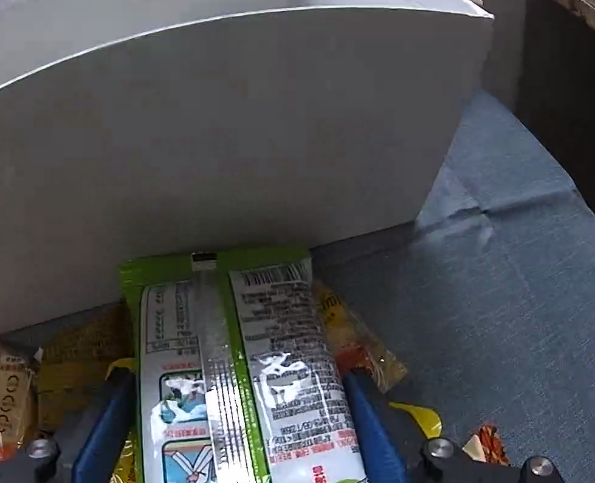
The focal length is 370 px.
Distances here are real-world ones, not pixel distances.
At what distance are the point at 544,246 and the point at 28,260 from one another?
27.3 centimetres

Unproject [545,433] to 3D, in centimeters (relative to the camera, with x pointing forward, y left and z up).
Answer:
(13.8, -12.9, -8.9)

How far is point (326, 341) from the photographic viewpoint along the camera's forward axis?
4.56 inches

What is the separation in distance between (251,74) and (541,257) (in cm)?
19.9

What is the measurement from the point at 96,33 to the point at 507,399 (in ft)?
1.14

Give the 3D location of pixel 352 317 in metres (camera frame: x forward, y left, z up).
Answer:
(0.152, -0.023, -0.031)

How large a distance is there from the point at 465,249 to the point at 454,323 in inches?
1.80

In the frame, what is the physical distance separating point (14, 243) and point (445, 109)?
16.9 cm

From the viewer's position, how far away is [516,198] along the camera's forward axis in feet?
0.72

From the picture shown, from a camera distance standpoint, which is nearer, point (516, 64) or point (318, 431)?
point (318, 431)

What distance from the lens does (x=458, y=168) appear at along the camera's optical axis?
229 mm

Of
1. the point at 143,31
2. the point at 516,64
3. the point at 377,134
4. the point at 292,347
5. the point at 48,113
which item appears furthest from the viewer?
the point at 516,64

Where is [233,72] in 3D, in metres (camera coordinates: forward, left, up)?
(0.092, 0.016, 0.046)

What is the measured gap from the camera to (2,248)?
10.2 cm

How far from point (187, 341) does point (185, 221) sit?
46 millimetres

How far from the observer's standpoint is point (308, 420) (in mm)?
92

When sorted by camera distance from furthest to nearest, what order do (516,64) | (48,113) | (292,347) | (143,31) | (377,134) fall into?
(516,64), (143,31), (377,134), (292,347), (48,113)

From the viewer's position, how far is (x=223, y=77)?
0.09 m

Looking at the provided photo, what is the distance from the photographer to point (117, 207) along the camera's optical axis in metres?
0.11

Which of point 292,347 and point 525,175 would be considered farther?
point 525,175

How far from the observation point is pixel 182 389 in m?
0.10

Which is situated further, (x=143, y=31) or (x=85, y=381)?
(x=143, y=31)

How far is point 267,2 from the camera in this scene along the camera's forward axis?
0.833 ft
